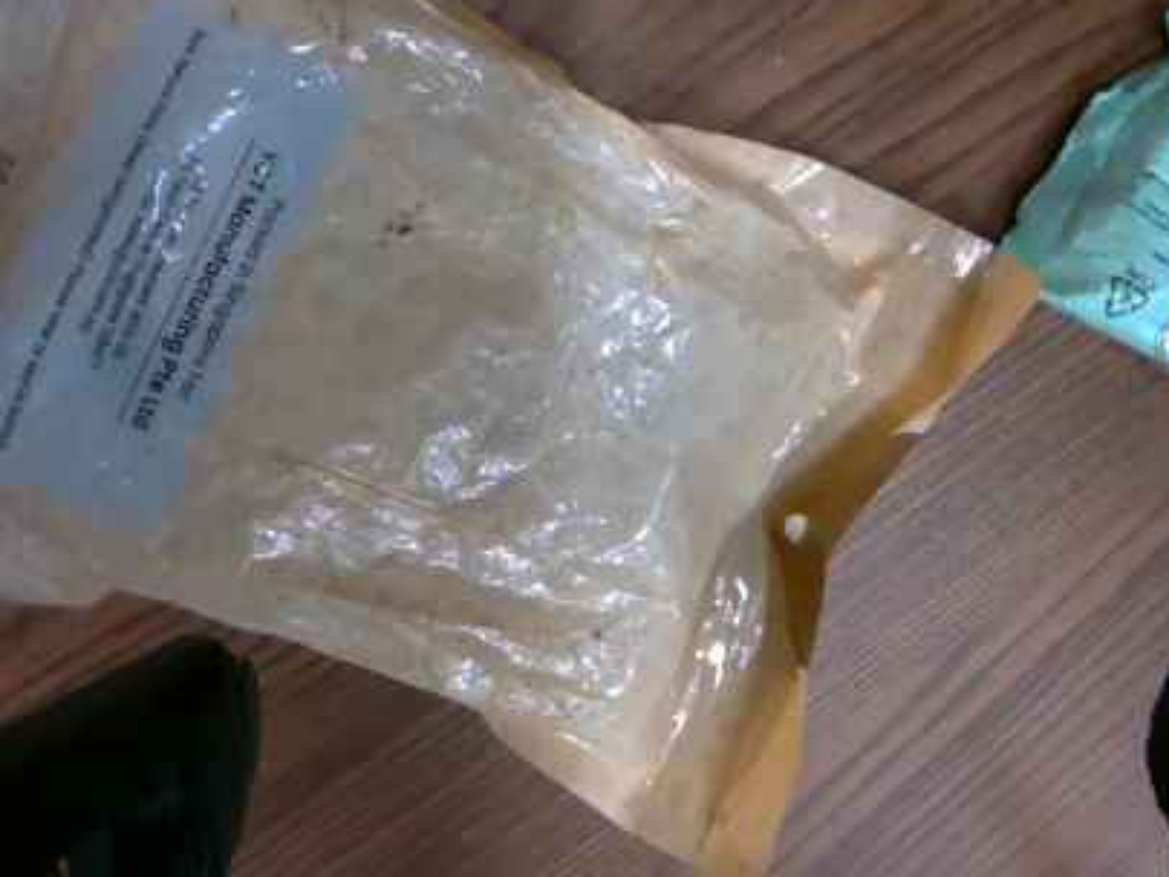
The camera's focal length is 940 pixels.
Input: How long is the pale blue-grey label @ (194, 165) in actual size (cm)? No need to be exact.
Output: 8
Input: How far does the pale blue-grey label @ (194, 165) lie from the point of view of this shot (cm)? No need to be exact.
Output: 14
